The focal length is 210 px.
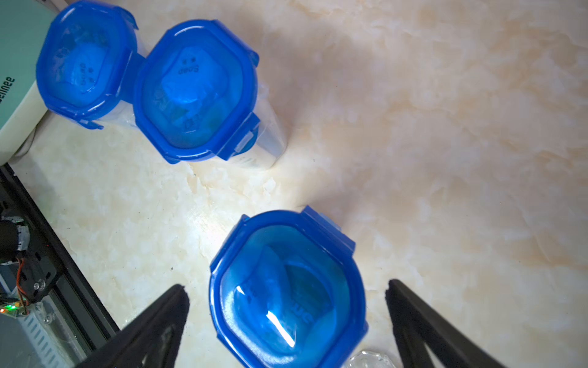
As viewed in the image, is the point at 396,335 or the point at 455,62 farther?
the point at 455,62

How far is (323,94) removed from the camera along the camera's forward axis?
262 millimetres

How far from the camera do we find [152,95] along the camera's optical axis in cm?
13.8

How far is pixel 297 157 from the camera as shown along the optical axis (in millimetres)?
264

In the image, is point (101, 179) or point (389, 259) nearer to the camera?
point (389, 259)

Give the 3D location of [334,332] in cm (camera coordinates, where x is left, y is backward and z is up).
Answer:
(-2.4, -10.4, -7.3)

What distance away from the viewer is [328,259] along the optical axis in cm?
10.8

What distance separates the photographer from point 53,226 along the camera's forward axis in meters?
0.330

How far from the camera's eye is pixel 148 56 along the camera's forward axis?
5.47 inches

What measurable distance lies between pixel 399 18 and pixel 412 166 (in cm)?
16.9

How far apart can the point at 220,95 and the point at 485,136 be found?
0.914 ft

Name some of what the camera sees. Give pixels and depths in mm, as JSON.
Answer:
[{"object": "blue lid", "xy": [287, 325], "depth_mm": 111}]

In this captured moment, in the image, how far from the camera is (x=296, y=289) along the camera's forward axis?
11.3 cm

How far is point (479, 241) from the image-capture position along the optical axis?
22.2 centimetres

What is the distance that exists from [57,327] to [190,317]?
22.7 cm

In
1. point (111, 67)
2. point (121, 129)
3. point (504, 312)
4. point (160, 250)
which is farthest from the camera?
point (121, 129)

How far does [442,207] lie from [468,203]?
0.026 m

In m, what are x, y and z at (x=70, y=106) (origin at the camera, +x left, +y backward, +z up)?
(0.159, -0.151, 0.048)
